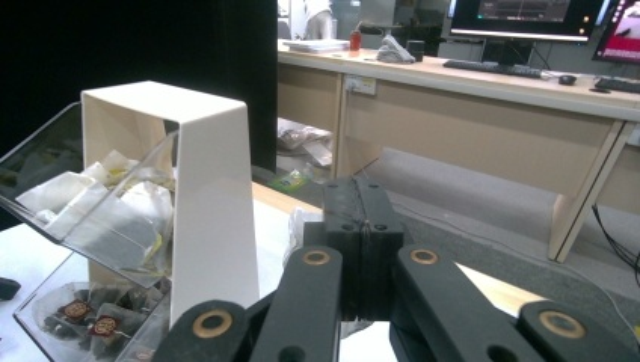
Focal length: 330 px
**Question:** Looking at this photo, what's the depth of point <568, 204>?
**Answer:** 145.2cm

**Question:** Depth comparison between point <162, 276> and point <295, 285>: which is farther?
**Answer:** Point <162, 276>

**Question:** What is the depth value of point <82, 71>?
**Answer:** 114.4cm

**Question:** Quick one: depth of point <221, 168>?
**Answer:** 26.5cm

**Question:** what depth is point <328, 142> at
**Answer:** 235.5cm

